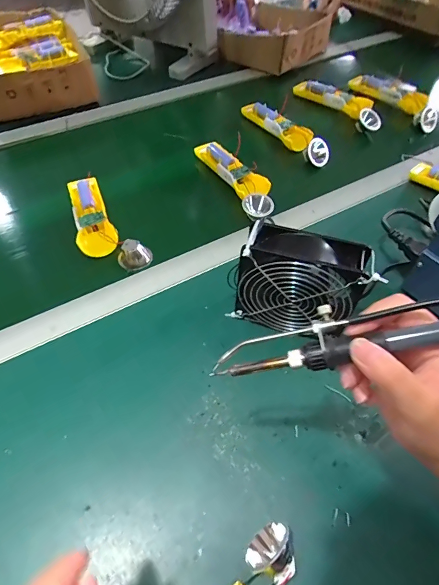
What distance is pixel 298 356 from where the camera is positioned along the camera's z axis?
253mm

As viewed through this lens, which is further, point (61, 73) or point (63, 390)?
point (61, 73)

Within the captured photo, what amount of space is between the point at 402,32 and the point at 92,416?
1001mm

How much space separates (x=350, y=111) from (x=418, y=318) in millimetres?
610

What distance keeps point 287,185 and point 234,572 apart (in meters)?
0.62

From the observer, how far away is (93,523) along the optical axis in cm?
31.6

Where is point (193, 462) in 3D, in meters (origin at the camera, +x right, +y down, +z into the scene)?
(-0.024, 0.159, 0.348)

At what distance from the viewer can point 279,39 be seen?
2.514 ft

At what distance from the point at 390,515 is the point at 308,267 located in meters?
0.23

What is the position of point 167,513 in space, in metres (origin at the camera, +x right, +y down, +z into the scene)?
(-0.045, 0.192, 0.324)

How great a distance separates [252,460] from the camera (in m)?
0.35

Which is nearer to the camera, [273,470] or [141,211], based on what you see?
[273,470]

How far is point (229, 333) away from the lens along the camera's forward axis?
43.5 centimetres

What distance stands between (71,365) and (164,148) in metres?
0.84

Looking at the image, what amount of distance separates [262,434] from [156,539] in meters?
0.13

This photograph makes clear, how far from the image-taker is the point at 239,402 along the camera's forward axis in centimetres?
38.1

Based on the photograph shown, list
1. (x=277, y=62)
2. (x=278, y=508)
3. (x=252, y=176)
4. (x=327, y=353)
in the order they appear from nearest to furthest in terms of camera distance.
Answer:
(x=327, y=353) → (x=278, y=508) → (x=252, y=176) → (x=277, y=62)

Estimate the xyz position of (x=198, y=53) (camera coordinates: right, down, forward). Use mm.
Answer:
(-46, -516, 807)

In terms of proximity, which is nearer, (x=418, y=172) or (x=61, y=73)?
(x=418, y=172)

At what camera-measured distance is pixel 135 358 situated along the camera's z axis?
1.339ft

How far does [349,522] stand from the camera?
31.8cm

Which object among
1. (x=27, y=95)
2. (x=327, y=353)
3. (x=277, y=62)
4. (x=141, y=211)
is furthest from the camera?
(x=141, y=211)

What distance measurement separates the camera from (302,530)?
0.32 m
